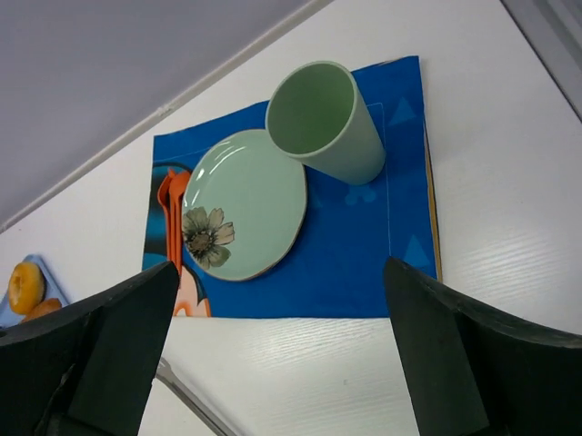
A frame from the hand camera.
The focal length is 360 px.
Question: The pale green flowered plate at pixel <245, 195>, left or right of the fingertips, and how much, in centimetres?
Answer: 5.3 cm left.

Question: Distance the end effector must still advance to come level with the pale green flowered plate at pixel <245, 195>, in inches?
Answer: 9.4 in.

